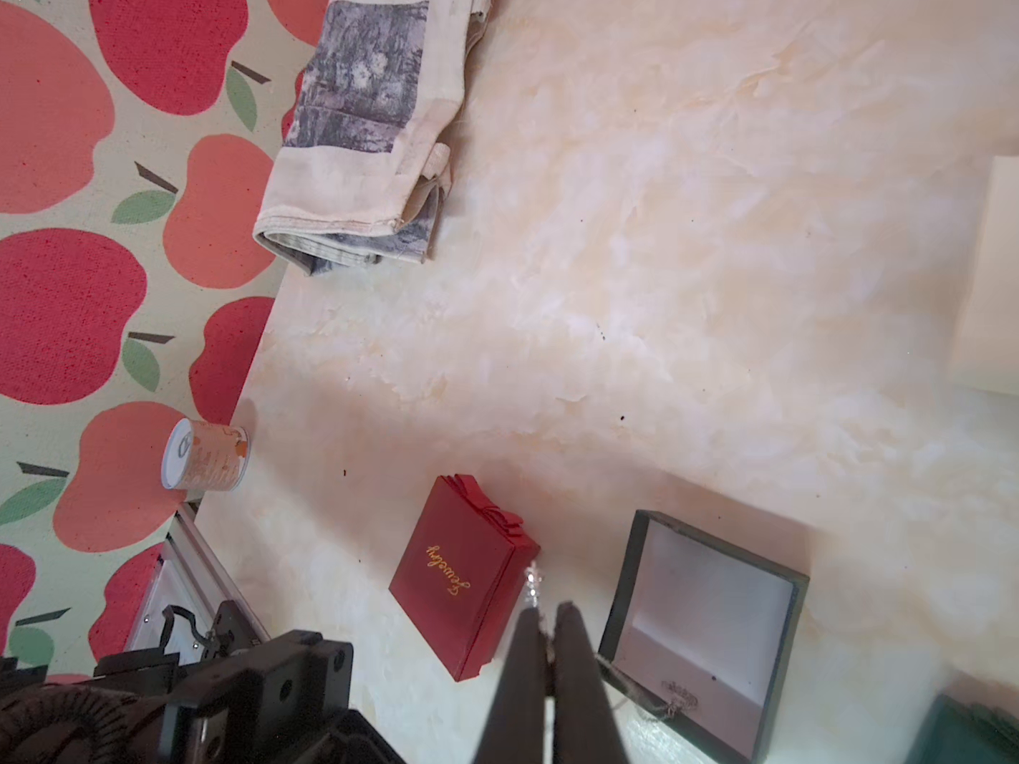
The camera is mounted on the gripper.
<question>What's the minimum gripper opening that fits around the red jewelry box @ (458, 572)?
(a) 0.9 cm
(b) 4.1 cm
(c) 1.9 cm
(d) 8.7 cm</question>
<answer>(d)</answer>
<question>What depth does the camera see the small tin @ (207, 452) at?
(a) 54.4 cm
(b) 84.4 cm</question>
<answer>(a)</answer>
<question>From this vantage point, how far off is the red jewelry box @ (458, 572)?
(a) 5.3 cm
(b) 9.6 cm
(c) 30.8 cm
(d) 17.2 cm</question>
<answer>(c)</answer>
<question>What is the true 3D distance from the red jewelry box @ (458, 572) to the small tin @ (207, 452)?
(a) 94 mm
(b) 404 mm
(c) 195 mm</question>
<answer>(b)</answer>
